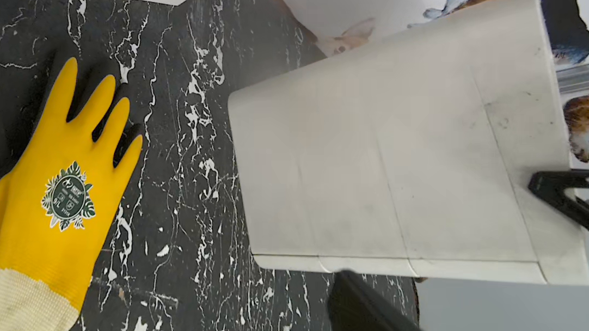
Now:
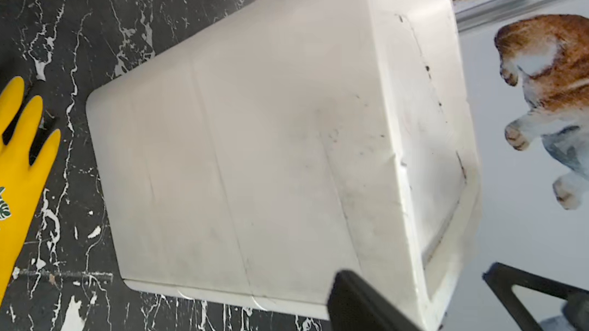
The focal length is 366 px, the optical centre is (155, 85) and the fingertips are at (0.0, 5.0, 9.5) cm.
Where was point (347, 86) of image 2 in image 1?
[518, 86]
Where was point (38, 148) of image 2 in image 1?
[121, 152]
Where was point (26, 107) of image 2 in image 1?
[116, 107]
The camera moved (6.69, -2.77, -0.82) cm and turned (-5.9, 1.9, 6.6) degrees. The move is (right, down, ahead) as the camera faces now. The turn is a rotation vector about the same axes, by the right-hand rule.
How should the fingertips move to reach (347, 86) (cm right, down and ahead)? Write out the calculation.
Match in image 1: (518, 86)
Lens distortion: small
With the camera's turn undone = (518, 86) rotated by (5.9, -1.9, -6.6) degrees = (494, 9)
Shift in x = 494 - 347 = 147 px
Pixels from centre = 494 - 155 = 339 px
Depth = (focal length * move right - pixels from centre * move ahead) / shift = (366 * 6.69 - 339 * (-0.82)) / 147 = (2448.54 - (-277.98)) / 147 = 2726.52 / 147 = 18.5 cm
Right of the camera = (x - centre x) * depth / focal length = (347 - 155) * 18.5 / 366 = 9.7 cm
Down from the camera = (y - centre y) * depth / focal length = (86 - 85) * 18.5 / 366 = 0.1 cm
Offset = (right, down, depth) - fingertips = (9.7, 0.1, 18.5) - (0.0, 5.0, 9.5) = (9.7, -4.9, 9.0) cm
If I closed now, would that point be between the fingertips? no
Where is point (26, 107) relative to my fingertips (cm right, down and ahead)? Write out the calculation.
Match in image 1: (116, 107)
Lens distortion: small
With the camera's turn undone = (116, 107) rotated by (5.9, -1.9, -6.6) degrees = (104, 74)
Shift in x = 104 - 26 = 78 px
Pixels from centre = 104 - 155 = -51 px
Depth = (focal length * move right - pixels from centre * move ahead) / shift = (366 * 6.69 - (-51) * (-0.82)) / 78 = (2448.54 - 41.82) / 78 = 2406.72 / 78 = 30.9 cm
Right of the camera = (x - centre x) * depth / focal length = (26 - 155) * 30.9 / 366 = -10.9 cm
Down from the camera = (y - centre y) * depth / focal length = (107 - 85) * 30.9 / 366 = 1.9 cm
Offset = (right, down, depth) - fingertips = (-10.9, 1.9, 30.9) - (0.0, 5.0, 9.5) = (-10.9, -3.1, 21.4) cm
If I closed now, would that point be between the fingertips? no
